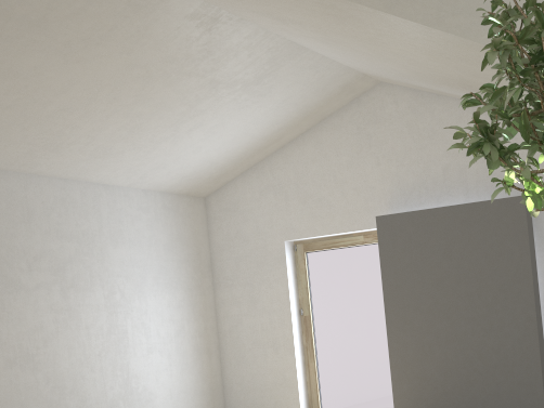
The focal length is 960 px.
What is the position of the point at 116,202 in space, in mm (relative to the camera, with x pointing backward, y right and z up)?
(-10112, -1526, -8)

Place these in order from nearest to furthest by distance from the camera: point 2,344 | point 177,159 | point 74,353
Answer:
point 2,344, point 74,353, point 177,159

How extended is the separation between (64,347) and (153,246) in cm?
171

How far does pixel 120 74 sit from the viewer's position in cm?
821

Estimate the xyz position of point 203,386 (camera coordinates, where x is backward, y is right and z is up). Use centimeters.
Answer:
(-1082, -76, -203)

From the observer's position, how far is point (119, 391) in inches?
381

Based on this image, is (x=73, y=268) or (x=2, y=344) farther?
(x=73, y=268)

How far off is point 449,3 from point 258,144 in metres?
5.15

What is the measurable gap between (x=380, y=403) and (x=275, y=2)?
17.0 ft

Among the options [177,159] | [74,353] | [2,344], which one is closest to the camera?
[2,344]

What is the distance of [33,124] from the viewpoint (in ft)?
27.6

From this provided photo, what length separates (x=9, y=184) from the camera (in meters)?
8.96

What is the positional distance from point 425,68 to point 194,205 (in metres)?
4.00

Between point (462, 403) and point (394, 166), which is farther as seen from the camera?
point (394, 166)

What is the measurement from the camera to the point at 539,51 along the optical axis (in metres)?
2.13

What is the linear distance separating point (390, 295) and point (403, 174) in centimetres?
131

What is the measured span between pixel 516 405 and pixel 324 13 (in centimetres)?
448

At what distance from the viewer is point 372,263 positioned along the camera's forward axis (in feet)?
34.4

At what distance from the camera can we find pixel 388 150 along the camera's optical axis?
1025 centimetres

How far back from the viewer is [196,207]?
11.3 meters

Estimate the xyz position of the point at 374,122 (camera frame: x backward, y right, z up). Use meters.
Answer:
(-10.36, 1.09, 0.87)

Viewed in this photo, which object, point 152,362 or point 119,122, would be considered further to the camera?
point 152,362

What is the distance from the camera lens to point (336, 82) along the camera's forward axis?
9.93m
